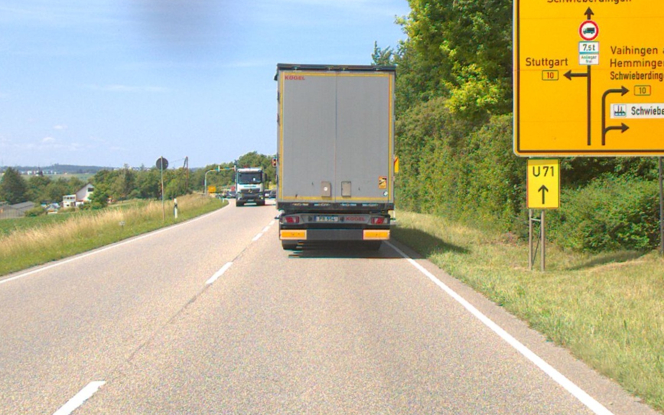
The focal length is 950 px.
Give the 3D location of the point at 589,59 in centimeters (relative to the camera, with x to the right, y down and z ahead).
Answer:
(471, -258, 1731)

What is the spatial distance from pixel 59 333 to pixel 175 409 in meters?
4.10

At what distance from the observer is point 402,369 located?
8056 mm

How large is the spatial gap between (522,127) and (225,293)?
6.73m

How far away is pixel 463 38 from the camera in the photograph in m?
38.0

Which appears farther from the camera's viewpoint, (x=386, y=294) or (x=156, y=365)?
(x=386, y=294)

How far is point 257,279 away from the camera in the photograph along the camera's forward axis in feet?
52.0

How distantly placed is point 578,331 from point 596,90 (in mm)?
8684

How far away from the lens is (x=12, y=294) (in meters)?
14.7

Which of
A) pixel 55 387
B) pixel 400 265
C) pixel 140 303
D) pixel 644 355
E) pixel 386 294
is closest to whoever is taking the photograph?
pixel 55 387

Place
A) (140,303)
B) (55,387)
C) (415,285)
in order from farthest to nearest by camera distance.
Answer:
(415,285), (140,303), (55,387)

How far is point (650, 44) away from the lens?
1722cm

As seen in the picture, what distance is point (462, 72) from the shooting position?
37.3 meters

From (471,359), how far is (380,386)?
1.55m

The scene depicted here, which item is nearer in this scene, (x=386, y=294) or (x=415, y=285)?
(x=386, y=294)

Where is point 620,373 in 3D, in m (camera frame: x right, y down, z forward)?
(2.37, 1.30, 7.81)

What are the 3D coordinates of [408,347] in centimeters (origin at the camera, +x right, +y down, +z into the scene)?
(74, 129, 922)

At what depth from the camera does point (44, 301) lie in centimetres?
1366

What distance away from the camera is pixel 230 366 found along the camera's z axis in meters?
8.21

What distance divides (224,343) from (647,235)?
1228cm

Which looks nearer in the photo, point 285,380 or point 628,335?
point 285,380

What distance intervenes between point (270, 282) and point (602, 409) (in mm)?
9137

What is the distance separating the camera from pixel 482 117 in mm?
36513
